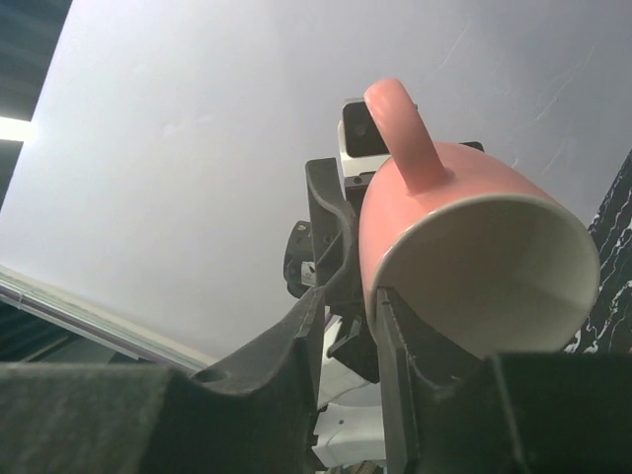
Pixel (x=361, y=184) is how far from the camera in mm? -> 302
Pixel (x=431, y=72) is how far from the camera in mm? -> 708
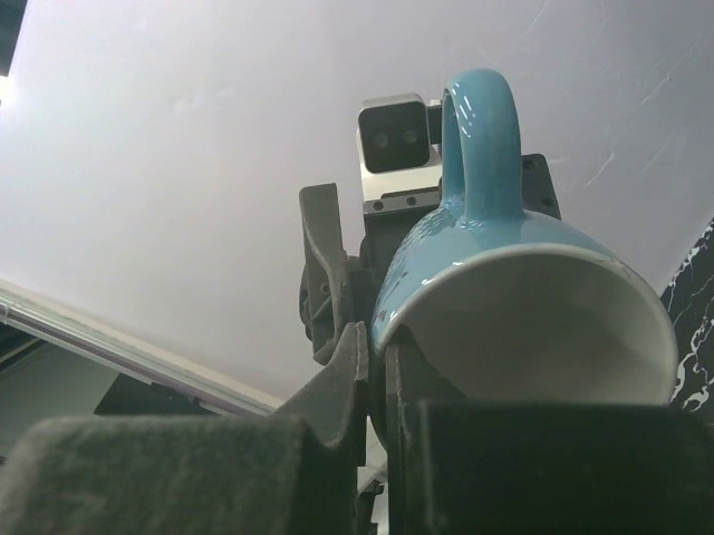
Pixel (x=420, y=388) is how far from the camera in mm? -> 91
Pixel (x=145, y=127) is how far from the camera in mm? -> 701
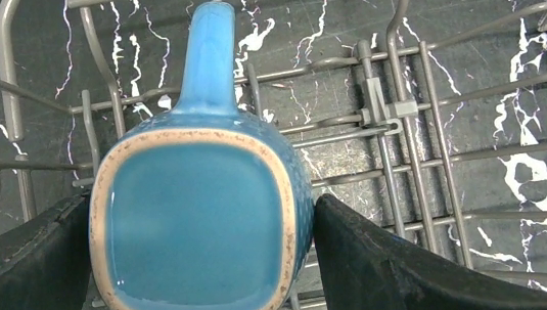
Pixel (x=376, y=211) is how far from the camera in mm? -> 232
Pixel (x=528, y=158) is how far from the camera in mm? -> 241
